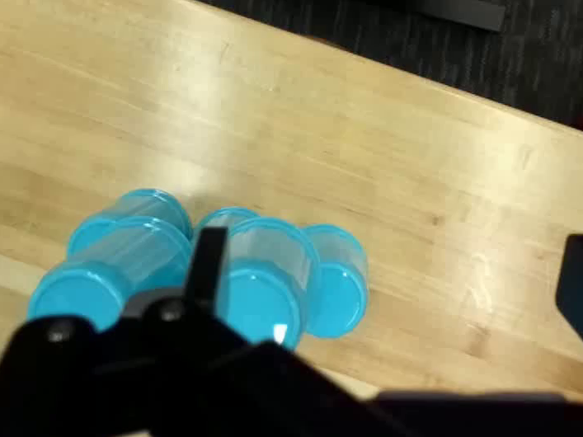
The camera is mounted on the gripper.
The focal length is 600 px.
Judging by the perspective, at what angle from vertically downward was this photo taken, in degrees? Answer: 5
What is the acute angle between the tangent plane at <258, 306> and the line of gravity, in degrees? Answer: 89
